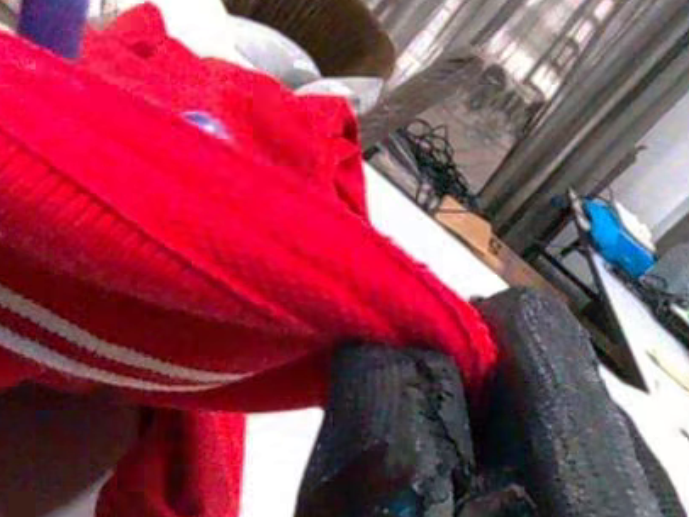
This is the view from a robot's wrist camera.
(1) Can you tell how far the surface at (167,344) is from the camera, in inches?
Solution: about 3.4 inches
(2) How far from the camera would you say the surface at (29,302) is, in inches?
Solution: about 3.5 inches
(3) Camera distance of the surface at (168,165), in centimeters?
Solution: about 7.1 centimeters
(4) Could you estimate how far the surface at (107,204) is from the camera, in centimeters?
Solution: about 6.9 centimeters
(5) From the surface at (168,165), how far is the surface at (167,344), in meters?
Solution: about 0.025 meters
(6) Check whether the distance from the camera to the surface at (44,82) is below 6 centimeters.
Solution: no
